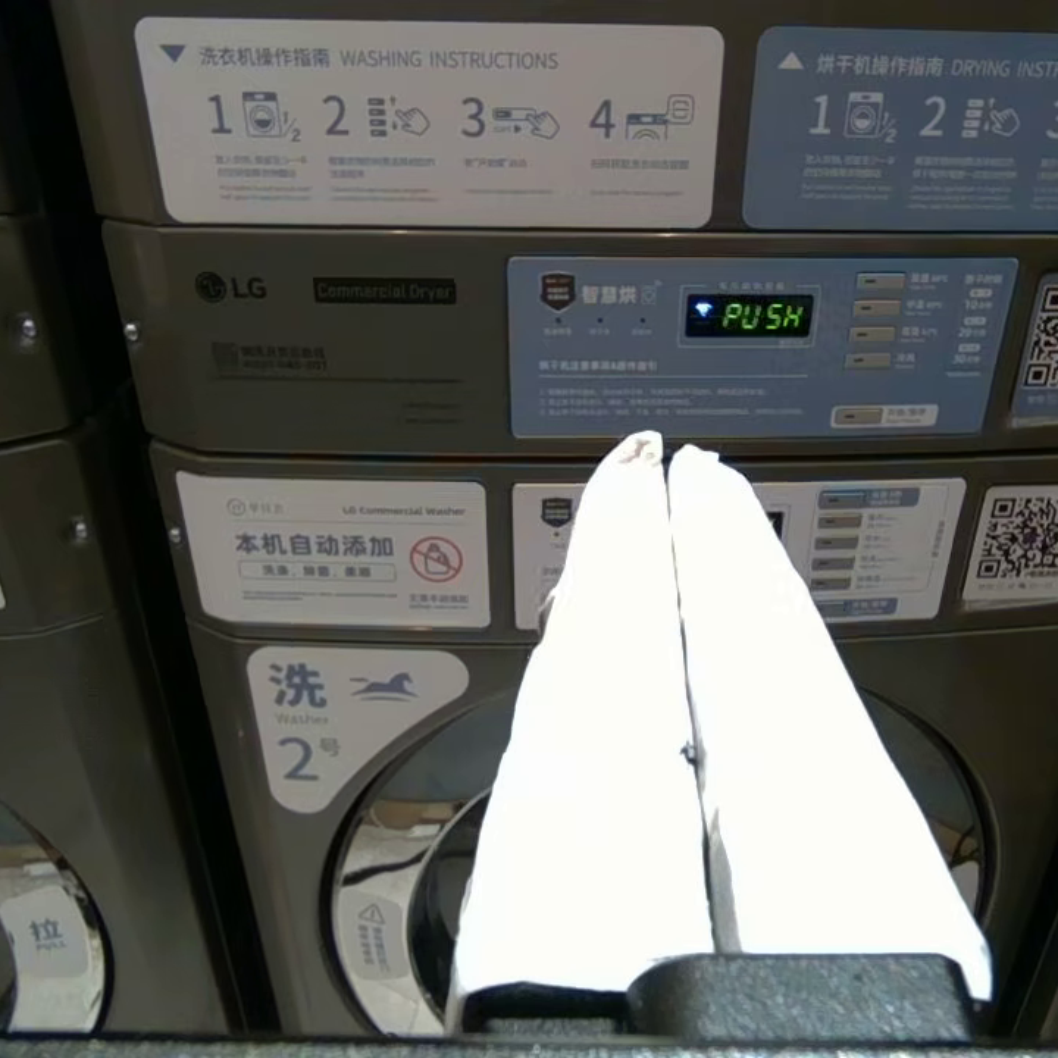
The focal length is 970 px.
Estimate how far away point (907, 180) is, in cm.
49.6
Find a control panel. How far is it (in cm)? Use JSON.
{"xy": [761, 346], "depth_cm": 53.4}
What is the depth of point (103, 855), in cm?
73.4
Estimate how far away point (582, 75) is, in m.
0.464
